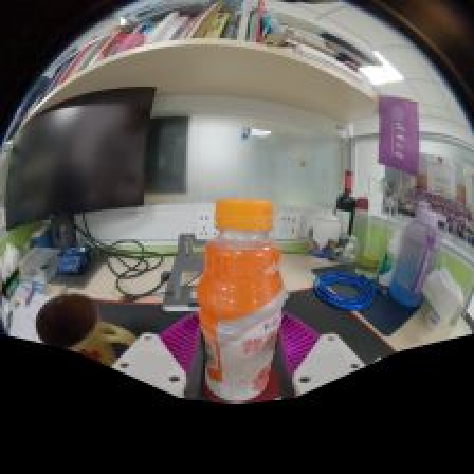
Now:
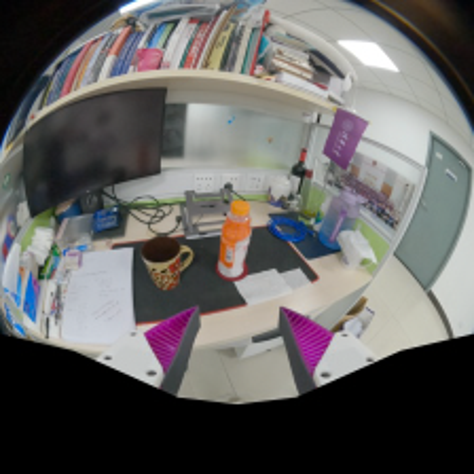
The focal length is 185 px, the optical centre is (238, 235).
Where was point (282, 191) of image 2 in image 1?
[329, 232]
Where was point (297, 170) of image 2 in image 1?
[344, 202]
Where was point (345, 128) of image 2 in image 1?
[397, 117]
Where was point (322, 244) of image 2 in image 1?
[398, 303]
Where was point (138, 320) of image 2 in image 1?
out of view
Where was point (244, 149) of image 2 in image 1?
[268, 175]
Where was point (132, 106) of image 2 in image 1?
[111, 109]
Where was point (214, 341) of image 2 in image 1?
out of view
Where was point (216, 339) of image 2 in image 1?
out of view
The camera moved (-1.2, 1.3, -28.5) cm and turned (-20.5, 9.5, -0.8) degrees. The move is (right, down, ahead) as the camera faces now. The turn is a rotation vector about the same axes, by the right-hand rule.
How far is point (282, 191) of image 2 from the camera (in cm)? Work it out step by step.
Match in image 1: (329, 232)
Lens distortion: too large to triangulate
Depth by eye ≈ 75.7 cm
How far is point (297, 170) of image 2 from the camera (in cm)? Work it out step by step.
Match in image 1: (344, 202)
Lens distortion: too large to triangulate
Depth by eye ≈ 77.4 cm
